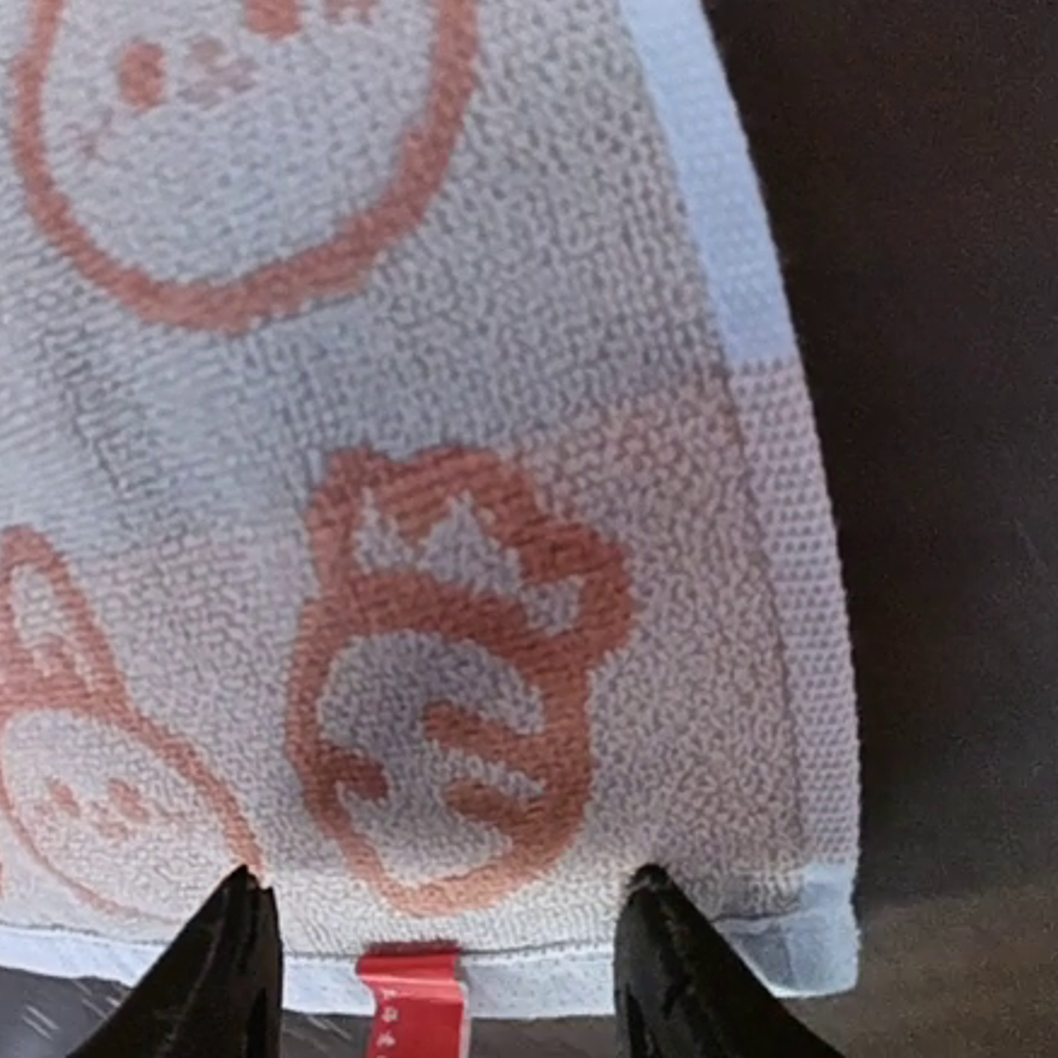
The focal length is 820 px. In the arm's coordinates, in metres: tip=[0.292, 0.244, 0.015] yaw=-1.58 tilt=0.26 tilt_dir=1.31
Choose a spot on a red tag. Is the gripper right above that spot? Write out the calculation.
Red tag: pixel (423, 1003)
Spot straight below the gripper: (448, 904)
Error right in the image ≈ -0.002 m
Error up in the image ≈ -0.017 m
Image right, in the arm's axes = (cos(yaw), sin(yaw)) = (cos(-1.58), sin(-1.58)) = (-0.009, -1.000)
Image up, in the arm's axes = (-sin(yaw), cos(yaw)) = (1.000, -0.009)
Move = error right × image right + error up × image up = -0.002 × (-0.009, -1.000) + (-0.017) × (1.000, -0.009) = (-0.017, 0.002) m
Goal = tip + move = (0.292, 0.244) + (-0.017, 0.002) = (0.275, 0.246) m
Length of the move = √((-0.017)² + 0.002²) = 0.017 m
Lined up (within 0.02 m)? 0.017 < 0.02, so yes
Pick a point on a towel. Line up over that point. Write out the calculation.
Towel: pixel (230, 416)
Spot straight below the gripper: (448, 904)
Error right in the image ≈ -0.021 m
Error up in the image ≈ 0.062 m
Image right, in the arm's axes = (cos(yaw), sin(yaw)) = (cos(-1.58), sin(-1.58)) = (-0.009, -1.000)
Image up, in the arm's axes = (-sin(yaw), cos(yaw)) = (1.000, -0.009)
Move = error right × image right + error up × image up = -0.021 × (-0.009, -1.000) + 0.062 × (1.000, -0.009) = (0.062, 0.020) m
Goal = tip + move = (0.292, 0.244) + (0.062, 0.020) = (0.354, 0.264) m
Length of the move = √(0.062² + 0.020²) = 0.065 m
Lined up to begin with (within 0.02 m)? 0.065 ≥ 0.02, so no
